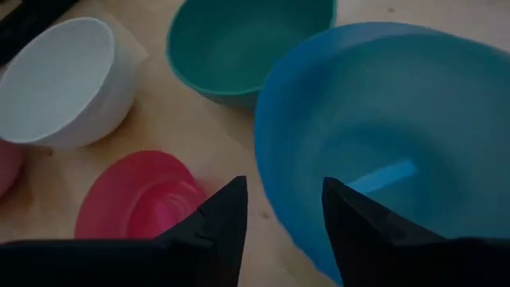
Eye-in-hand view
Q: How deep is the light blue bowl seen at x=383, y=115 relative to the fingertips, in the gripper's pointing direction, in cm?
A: 7.1 cm.
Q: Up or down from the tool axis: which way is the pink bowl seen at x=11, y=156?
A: Down.
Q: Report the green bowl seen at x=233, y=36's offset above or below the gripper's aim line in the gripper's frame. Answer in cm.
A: Up by 6.6 cm.
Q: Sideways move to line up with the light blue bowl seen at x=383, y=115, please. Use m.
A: Right by 0.072 m.
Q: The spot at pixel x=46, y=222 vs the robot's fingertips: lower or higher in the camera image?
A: Lower.
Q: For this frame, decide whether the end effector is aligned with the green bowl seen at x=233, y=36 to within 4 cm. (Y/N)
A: N.
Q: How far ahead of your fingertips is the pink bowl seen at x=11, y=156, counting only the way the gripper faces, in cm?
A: 17.8 cm.
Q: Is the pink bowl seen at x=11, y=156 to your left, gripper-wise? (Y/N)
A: Y.
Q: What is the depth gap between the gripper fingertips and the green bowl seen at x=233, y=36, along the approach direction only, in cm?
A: 21.5 cm.
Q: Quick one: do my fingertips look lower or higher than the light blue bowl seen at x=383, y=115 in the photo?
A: Lower.
